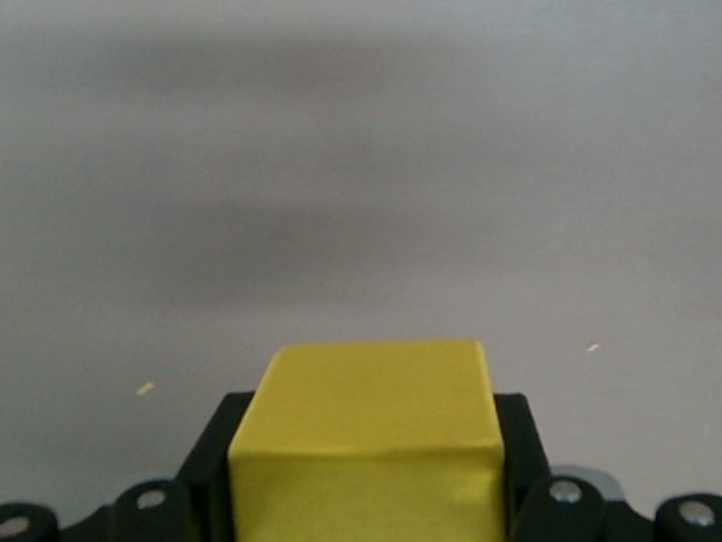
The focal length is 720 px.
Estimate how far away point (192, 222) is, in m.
0.367
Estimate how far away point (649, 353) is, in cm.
37.7
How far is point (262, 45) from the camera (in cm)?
34.9
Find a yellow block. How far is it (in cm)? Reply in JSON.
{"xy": [367, 450], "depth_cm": 12.6}
